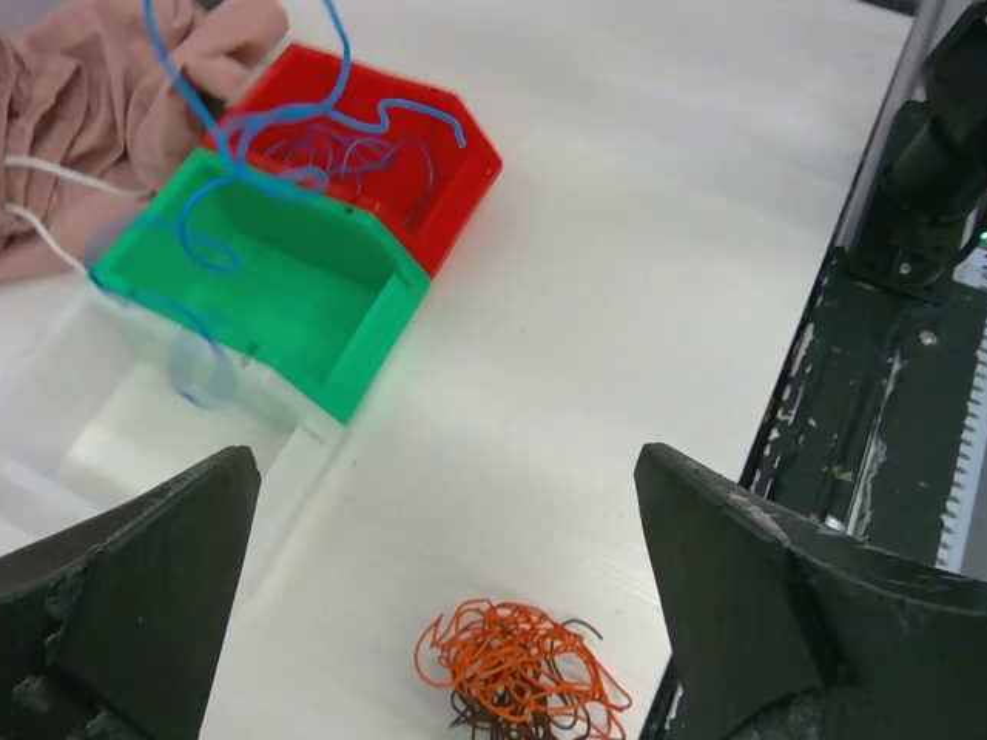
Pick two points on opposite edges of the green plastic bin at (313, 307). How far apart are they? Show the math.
Real size ≈ 18.3 cm
Edge pixels: (153, 201), (395, 340)
Size in pixels = √((395 − 153)² + (340 − 201)²) = 279 px
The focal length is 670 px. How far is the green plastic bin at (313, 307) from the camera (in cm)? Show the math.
Distance = focal length × real size / size in pixels = 670 × 18.3 / 279 = 43.9 cm
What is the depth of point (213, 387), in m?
0.44
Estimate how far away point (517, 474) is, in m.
0.43
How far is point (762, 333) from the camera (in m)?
0.48
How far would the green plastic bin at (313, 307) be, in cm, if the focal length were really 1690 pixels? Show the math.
Distance = focal length × real size / size in pixels = 1690 × 18.3 / 279 = 110.8 cm
